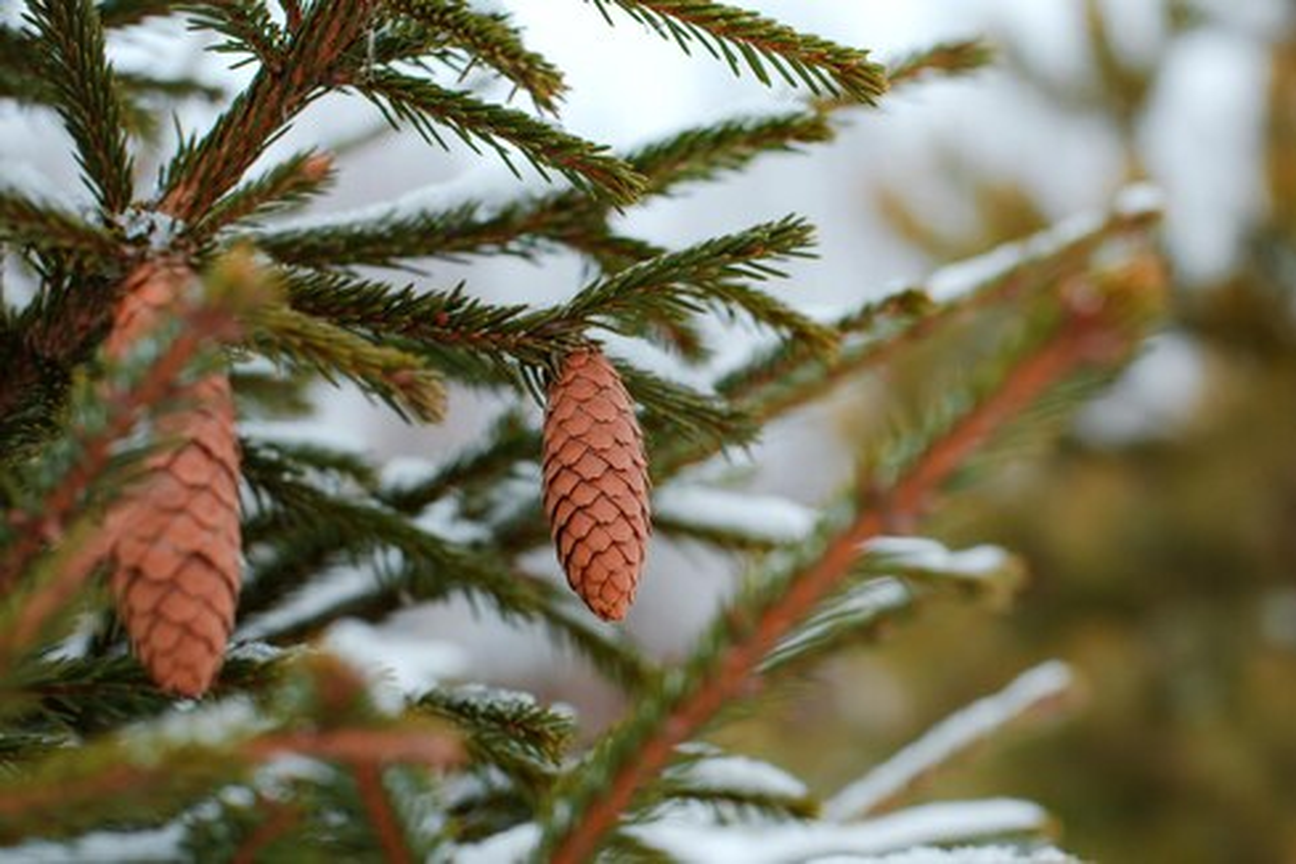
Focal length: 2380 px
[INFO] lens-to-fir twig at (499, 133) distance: 65 centimetres
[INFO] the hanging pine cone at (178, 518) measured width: 3 centimetres
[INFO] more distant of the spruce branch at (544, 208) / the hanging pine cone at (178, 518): the spruce branch
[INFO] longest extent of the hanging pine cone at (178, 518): 10 centimetres
